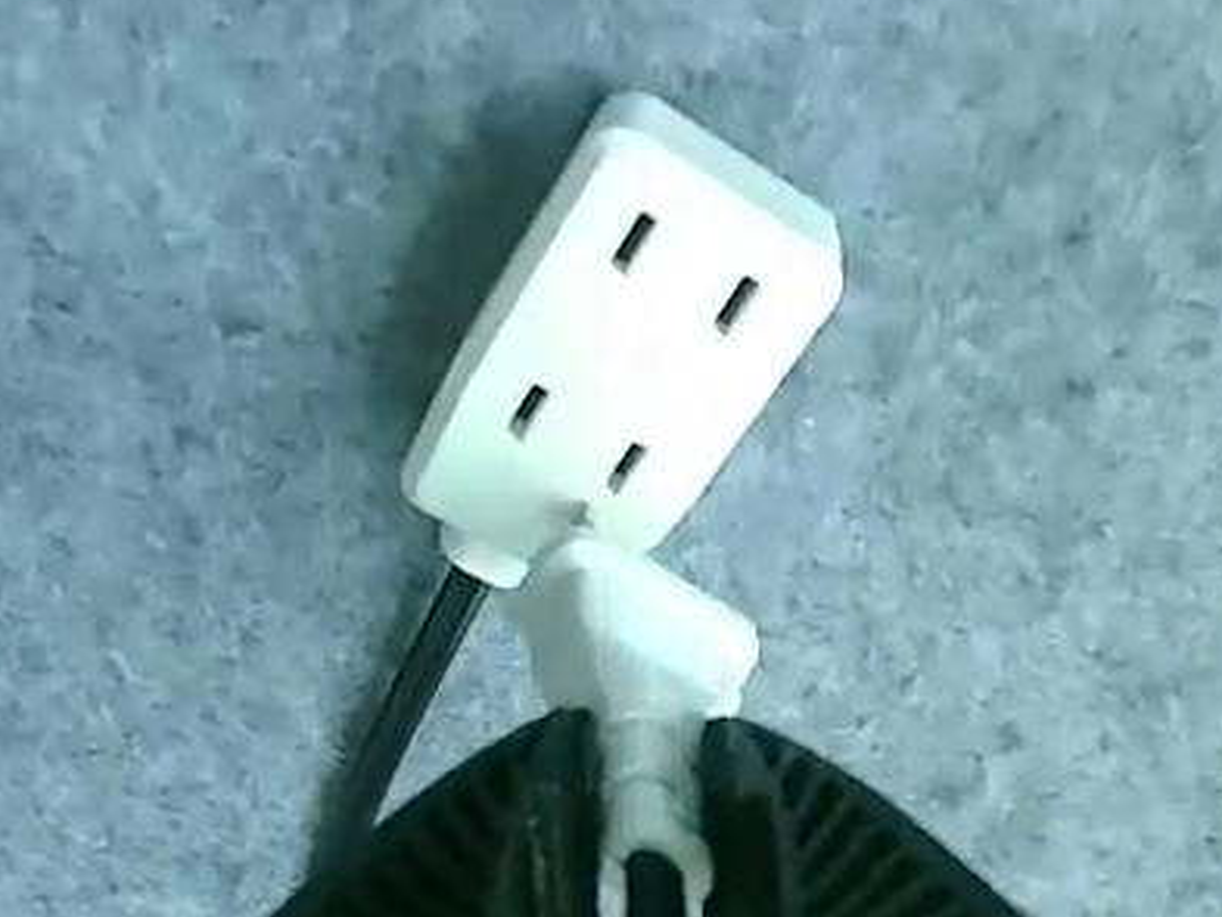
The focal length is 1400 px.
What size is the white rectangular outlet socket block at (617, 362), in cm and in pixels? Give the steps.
True size: about 5.6 cm
Opposite edges: (480, 575), (747, 160)
Size in the image = sqrt((747 - 480)^2 + (575 - 160)^2) = 493 px
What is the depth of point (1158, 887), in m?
0.190
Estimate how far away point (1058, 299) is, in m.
0.155
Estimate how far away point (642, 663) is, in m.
0.129
